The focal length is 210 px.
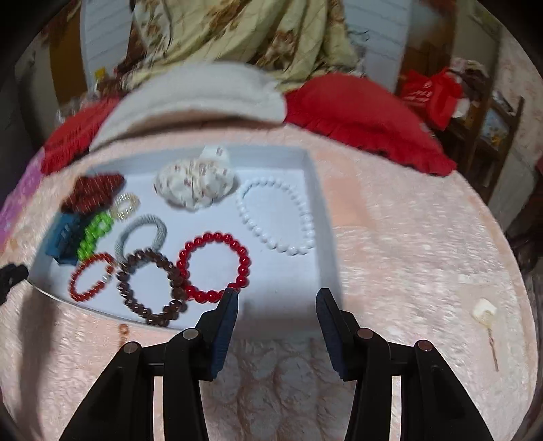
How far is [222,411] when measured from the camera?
10.5cm

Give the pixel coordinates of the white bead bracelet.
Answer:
(277, 217)

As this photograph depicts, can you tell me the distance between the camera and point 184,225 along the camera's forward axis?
0.636 ft

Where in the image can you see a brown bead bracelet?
[149, 288]

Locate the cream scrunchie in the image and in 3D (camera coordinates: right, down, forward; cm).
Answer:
[195,185], at (-7.5, -5.4, 18.8)

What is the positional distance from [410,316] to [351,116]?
0.33 meters

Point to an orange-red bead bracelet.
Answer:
[90,278]

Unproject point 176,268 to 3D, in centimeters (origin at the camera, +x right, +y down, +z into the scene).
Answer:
(-8.1, 2.3, 16.3)

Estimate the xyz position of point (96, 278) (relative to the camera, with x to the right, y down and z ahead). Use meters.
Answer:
(-0.176, 0.037, 0.151)

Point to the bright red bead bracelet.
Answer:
[214,268]

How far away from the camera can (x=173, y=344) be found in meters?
0.07

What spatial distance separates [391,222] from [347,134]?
7.45 inches

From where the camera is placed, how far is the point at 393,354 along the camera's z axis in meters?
0.06

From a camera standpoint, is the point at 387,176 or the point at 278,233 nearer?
the point at 278,233

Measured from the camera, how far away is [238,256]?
177mm

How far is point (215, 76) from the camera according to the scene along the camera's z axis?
0.28m

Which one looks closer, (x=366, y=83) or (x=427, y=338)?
(x=427, y=338)

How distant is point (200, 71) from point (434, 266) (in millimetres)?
497

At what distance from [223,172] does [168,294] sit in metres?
0.13

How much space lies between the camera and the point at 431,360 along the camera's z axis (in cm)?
5.2

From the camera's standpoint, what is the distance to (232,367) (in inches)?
4.94

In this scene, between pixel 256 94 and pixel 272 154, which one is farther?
pixel 256 94
